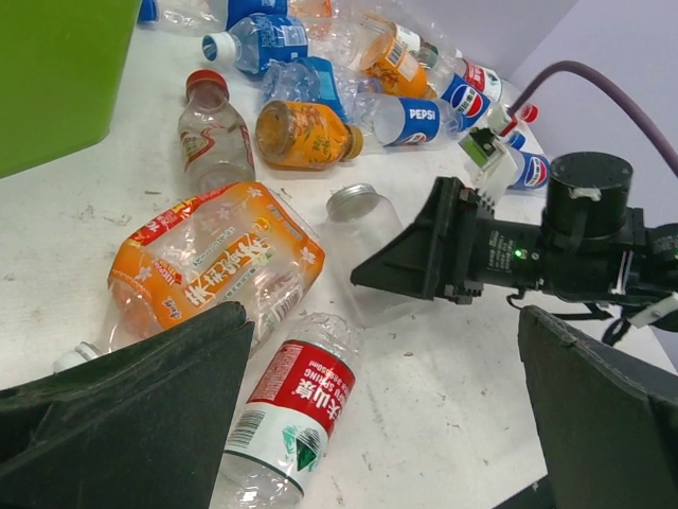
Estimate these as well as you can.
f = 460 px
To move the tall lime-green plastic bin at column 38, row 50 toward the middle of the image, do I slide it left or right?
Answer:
Right
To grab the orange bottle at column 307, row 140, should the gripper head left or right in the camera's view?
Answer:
Left
